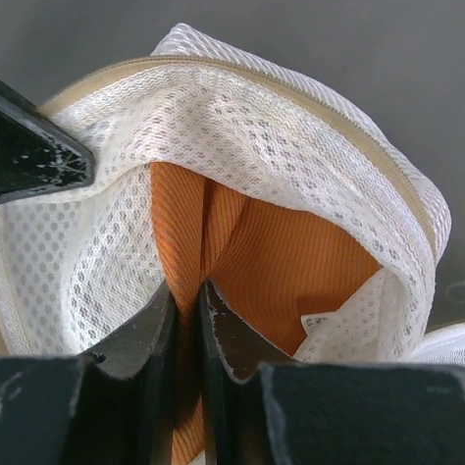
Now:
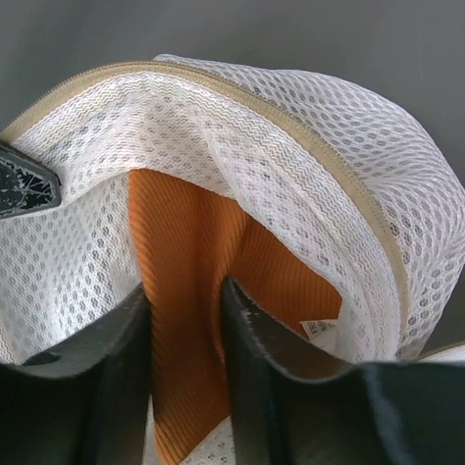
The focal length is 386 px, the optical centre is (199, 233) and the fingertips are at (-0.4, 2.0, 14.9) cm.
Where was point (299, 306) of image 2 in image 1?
[301, 301]
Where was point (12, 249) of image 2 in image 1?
[32, 235]
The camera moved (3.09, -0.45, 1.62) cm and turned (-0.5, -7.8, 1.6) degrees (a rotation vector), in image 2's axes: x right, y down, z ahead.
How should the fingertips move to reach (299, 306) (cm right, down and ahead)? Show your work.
Match in image 1: (301, 301)
Lens distortion: small
With the camera's turn undone = (301, 301) rotated by (0.5, 7.8, -1.6) degrees = (361, 297)
Parallax in x = 361 − 299 = 62 px
Pixels from centre = 361 − 199 = 162 px
Depth = (focal length × move right − pixels from centre × move ahead) ÷ parallax = (386 × 3.09 − 162 × 1.62) ÷ 62 = (1192.74 − 262.44) ÷ 62 = 930.3 ÷ 62 = 15.0 cm
Right of the camera = (x − centre x) × depth ÷ focal length = (299 − 199) × 15.0 ÷ 386 = 3.9 cm
Down from the camera = (y − centre y) × depth ÷ focal length = (306 − 233) × 15.0 ÷ 386 = 2.8 cm
From the fingertips = (right, down, depth) − fingertips = (3.9, 2.8, 15.0) − (-0.4, 2.0, 14.9) = (4.3, 0.8, 0.1) cm
Is that point where the fingertips would close? maybe
